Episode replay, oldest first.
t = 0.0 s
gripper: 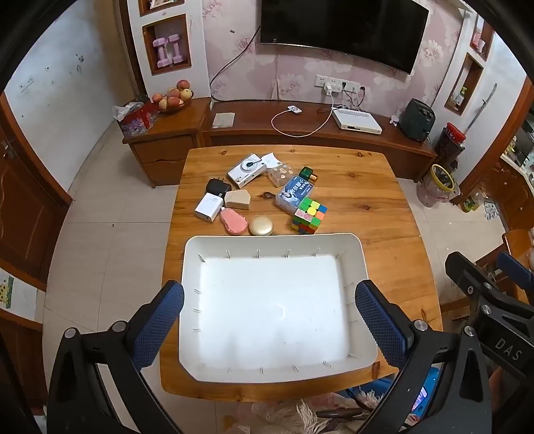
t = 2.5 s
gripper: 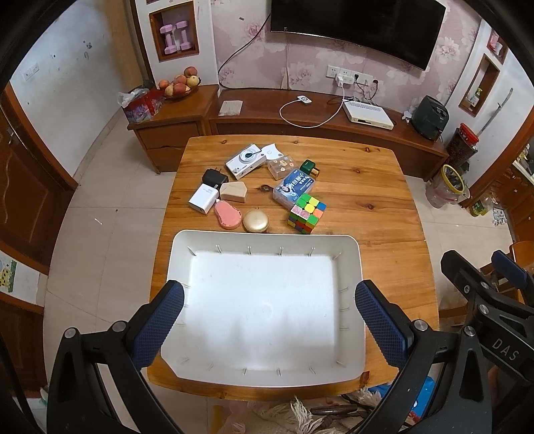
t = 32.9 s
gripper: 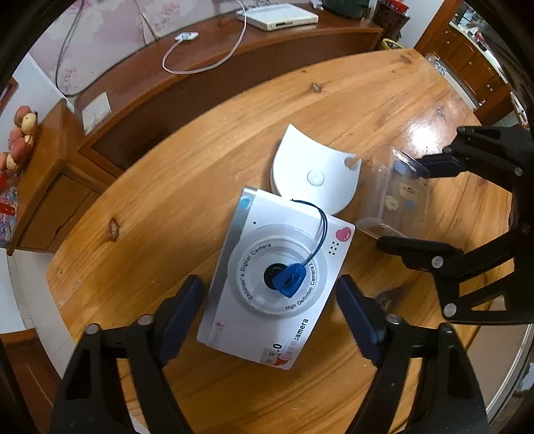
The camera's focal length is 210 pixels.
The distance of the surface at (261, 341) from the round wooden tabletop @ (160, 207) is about 4.0 in.
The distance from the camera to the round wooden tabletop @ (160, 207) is 4.8 in.
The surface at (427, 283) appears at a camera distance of 4.9 in.
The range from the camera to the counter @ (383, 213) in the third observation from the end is 19.0 in.
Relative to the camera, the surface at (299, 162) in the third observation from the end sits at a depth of 21.8 in.
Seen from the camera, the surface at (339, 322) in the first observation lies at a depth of 13.7 in.
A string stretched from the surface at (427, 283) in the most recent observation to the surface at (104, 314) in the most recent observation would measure 10.0 in.
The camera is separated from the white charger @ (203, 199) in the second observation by 16.4 in.
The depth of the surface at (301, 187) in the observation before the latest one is 16.9 in.
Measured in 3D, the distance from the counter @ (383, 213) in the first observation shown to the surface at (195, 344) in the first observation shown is 20.9 in.
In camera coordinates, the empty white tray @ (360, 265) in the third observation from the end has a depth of 13.2 in.
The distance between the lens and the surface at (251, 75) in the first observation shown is 43.3 in.
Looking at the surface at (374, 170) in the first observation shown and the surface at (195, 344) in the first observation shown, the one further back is the surface at (374, 170) in the first observation shown.
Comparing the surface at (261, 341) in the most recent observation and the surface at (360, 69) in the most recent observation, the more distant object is the surface at (360, 69) in the most recent observation.
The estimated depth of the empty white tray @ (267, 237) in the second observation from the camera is 13.0 in.
